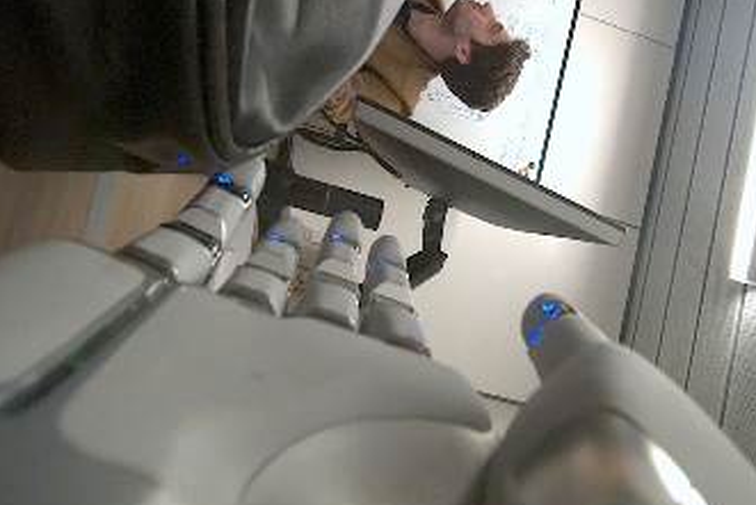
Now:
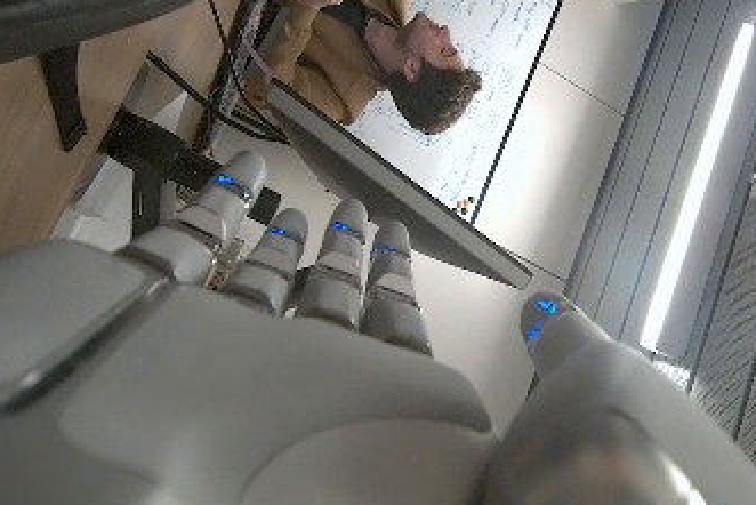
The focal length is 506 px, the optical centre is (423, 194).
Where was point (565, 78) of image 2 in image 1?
[608, 24]
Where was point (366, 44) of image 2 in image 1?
[411, 37]
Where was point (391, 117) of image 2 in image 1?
[442, 101]
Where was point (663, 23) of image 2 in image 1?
out of view
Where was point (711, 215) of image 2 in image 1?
out of view
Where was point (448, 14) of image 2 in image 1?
out of view
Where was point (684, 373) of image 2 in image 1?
out of view
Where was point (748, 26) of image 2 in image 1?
out of view
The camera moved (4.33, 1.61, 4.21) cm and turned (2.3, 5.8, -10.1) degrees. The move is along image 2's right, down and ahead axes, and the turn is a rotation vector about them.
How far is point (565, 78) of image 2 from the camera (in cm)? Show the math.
In image 1: (608, 24)
Lens distortion: small, but non-square pixels can throw off triangulation
Estimated depth ≈ 251.5 cm
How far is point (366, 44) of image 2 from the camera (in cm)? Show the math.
In image 1: (411, 37)
Lens distortion: small, but non-square pixels can throw off triangulation
Estimated depth ≈ 134.6 cm
